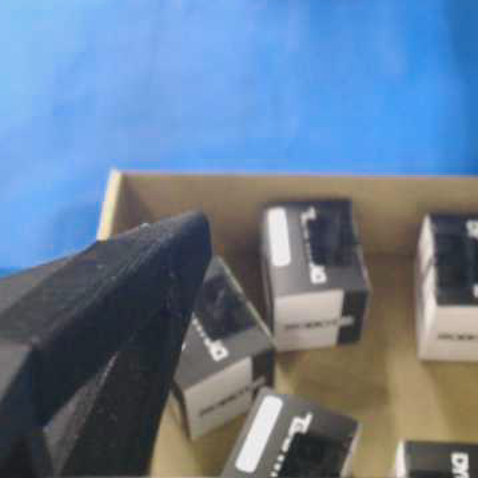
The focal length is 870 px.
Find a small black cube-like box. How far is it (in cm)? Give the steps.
Pixel: (473, 318)
Edges: (472, 215), (472, 361)
Size in pixels = 361 - 215 = 146 px
Real size: about 7.7 cm
Distance from the camera = focal length * real size / size in pixels = 870 * 7.7 / 146 = 45.9 cm
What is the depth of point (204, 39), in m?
0.604
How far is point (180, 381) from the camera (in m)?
0.391
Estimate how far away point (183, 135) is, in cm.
54.9
